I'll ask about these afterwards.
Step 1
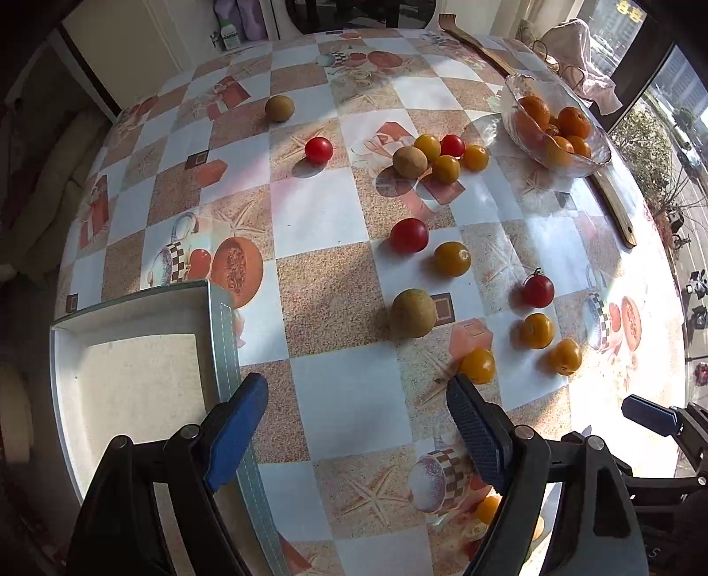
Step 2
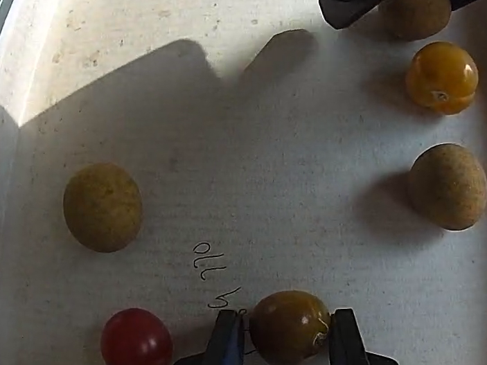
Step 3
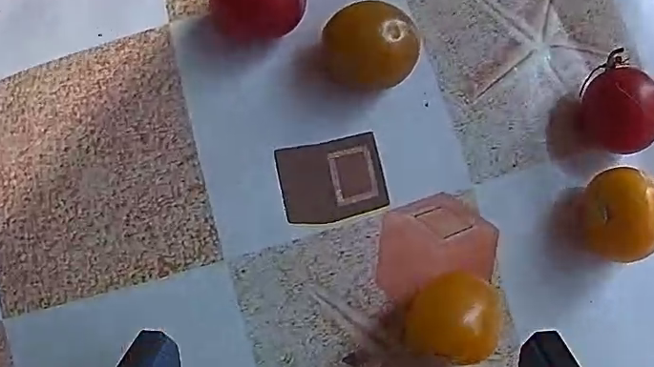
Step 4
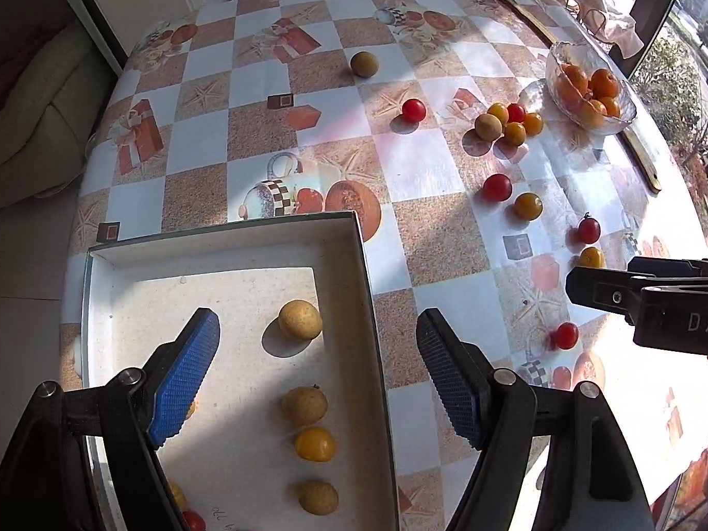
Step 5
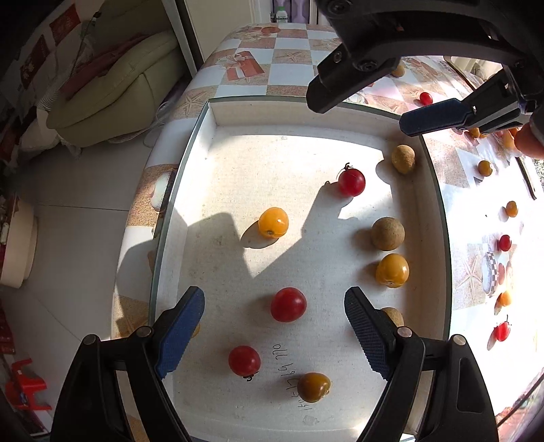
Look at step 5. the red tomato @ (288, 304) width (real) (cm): 2.4
